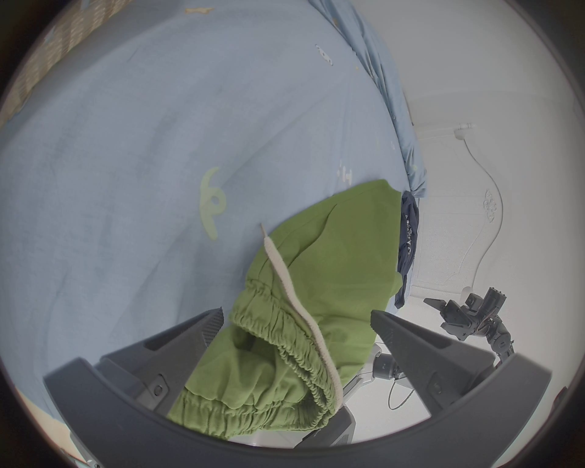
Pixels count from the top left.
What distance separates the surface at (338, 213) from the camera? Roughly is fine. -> Approximately 8in
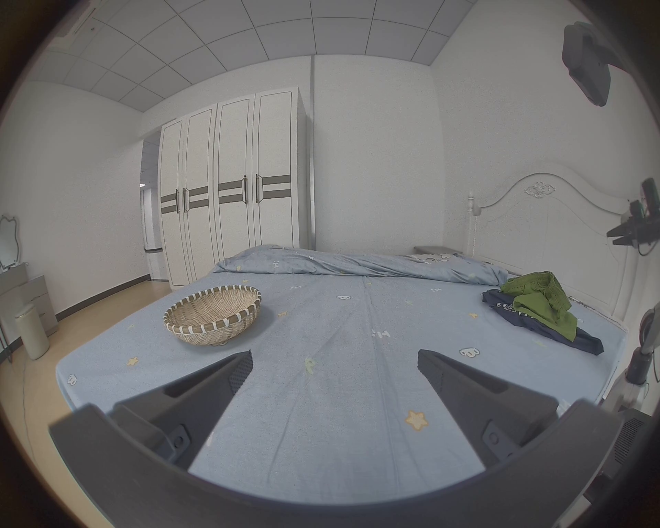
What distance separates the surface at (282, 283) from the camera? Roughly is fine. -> Approximately 32in
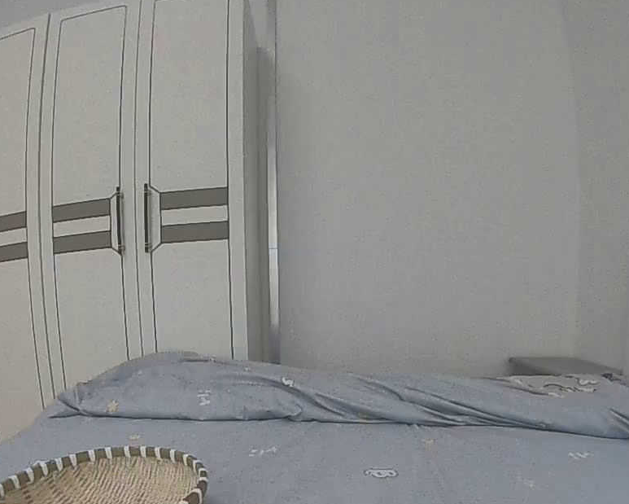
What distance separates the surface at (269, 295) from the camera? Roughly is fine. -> Approximately 76in
